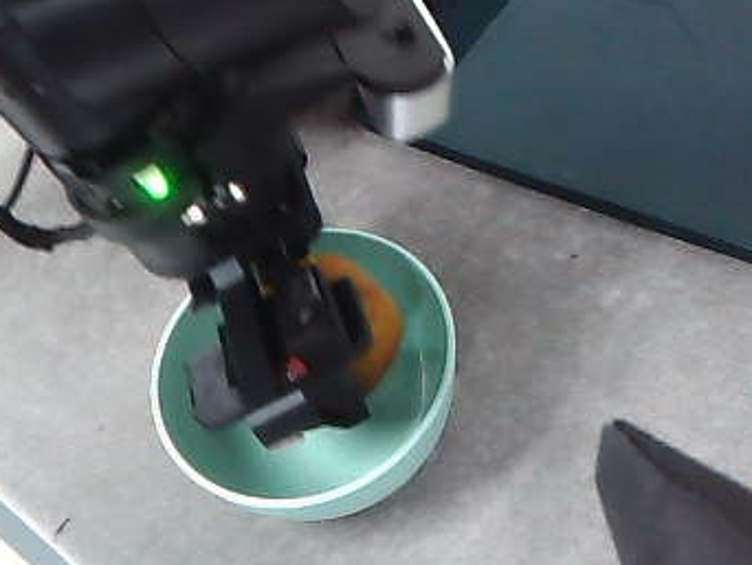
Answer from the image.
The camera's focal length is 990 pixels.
**Should the TCP slide left or right to align with the dark teal rectangular plate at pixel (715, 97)?**
Right.

**What is the forward (approach-axis) distance from the jaw tips to the dark teal rectangular plate (centimeters)?**
~32.7 centimeters.

